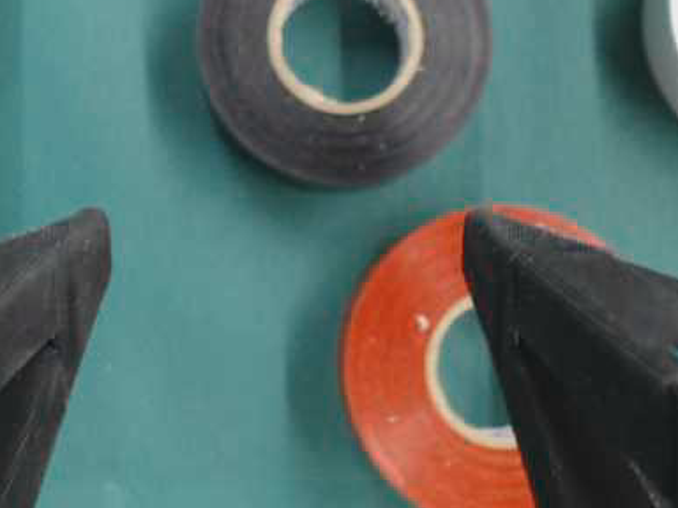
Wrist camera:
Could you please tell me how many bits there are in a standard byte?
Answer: Eight bits
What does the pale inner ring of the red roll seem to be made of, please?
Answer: Cardboard
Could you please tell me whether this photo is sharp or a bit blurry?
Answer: The photo is a bit blurry.
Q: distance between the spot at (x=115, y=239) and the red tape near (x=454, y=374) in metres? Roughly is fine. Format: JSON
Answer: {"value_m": 0.09}
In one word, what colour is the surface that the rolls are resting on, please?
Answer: Teal
